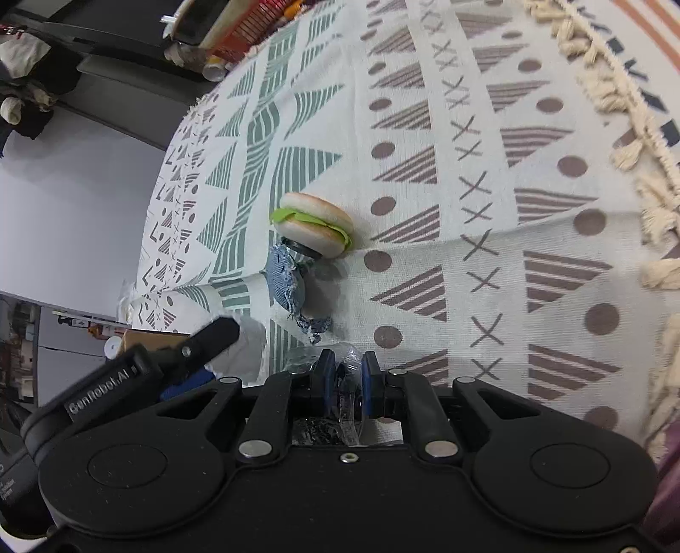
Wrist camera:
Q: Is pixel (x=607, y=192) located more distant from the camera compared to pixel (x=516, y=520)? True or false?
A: true
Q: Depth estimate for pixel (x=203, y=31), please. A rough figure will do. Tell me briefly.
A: That's 0.38m.
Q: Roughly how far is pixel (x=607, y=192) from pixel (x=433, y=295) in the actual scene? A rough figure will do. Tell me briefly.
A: Around 0.11m, point to point.
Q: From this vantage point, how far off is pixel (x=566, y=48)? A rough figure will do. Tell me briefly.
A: The depth is 0.14m.
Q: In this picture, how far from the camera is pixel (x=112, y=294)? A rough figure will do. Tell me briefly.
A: About 1.15m from the camera.
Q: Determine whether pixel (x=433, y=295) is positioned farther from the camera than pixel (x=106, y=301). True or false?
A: false
